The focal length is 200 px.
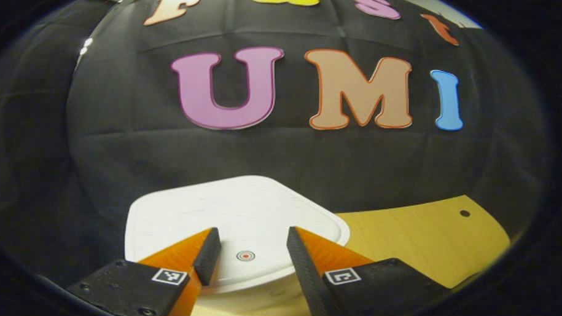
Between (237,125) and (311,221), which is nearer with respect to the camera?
(311,221)

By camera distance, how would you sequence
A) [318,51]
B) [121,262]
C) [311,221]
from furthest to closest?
[318,51] > [311,221] > [121,262]

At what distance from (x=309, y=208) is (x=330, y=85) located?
40.7cm

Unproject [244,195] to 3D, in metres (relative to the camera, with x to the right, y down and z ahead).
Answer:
(-0.042, 0.050, 0.219)

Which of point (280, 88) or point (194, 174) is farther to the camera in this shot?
point (194, 174)

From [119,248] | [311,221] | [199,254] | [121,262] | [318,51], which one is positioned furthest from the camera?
[119,248]

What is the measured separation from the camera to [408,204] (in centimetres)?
64.4

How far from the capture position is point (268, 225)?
0.167 m

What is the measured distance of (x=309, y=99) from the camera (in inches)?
19.53

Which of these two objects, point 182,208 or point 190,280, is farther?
point 182,208

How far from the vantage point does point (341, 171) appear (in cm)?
59.0

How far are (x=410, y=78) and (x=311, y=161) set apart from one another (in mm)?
449

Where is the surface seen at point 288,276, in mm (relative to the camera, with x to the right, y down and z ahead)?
(8, 93, 111)

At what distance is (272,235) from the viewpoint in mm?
155

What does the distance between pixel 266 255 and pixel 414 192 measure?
73.0 cm

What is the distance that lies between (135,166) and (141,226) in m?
0.506

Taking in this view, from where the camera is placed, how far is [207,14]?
0.397 m

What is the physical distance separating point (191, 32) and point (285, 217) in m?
0.592

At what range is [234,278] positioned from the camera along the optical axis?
103mm

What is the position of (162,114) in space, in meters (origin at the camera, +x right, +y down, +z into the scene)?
(-0.347, -0.147, 0.480)

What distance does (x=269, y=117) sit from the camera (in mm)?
515

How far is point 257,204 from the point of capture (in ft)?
0.659

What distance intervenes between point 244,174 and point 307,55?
433 mm
